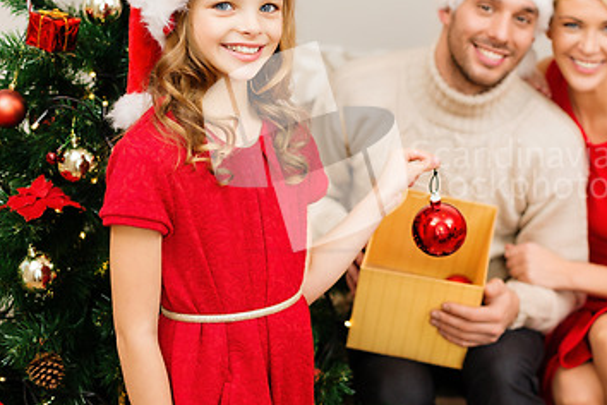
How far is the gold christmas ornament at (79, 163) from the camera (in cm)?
116.7
